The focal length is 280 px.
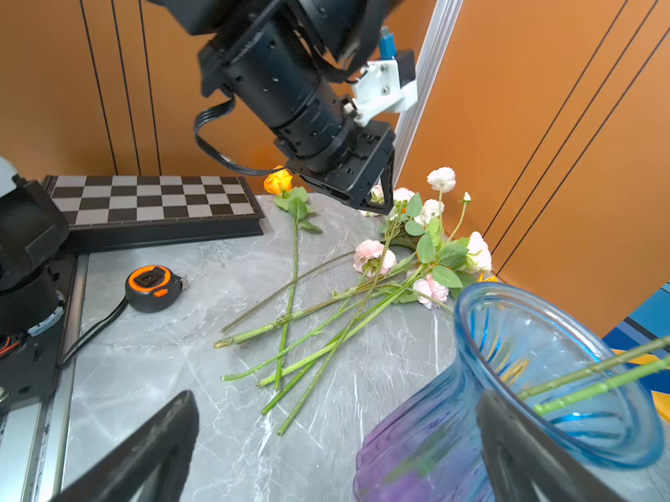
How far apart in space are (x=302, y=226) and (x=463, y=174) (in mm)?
430

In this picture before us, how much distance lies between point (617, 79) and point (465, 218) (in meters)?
0.35

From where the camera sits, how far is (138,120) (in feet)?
1.71

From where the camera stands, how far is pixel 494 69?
0.61m

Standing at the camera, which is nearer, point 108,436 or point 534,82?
point 108,436

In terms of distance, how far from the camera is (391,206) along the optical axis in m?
0.31

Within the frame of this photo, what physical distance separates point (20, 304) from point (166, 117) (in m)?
0.39

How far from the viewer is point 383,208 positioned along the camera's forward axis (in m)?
0.30

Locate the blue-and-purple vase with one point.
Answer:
(554, 347)

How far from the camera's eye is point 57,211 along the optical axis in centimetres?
28.5

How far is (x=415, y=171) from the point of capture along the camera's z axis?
0.83m

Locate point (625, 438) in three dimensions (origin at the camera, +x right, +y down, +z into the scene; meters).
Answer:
(0.139, 0.084, 0.137)

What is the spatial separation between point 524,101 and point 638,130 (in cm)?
19.1

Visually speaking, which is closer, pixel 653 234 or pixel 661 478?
pixel 661 478

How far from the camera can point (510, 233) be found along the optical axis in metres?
0.63

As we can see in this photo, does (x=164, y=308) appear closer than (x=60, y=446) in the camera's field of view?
No

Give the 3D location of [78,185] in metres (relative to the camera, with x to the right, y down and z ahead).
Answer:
(-0.421, -0.102, 0.462)

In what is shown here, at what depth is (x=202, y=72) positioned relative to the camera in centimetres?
17.7
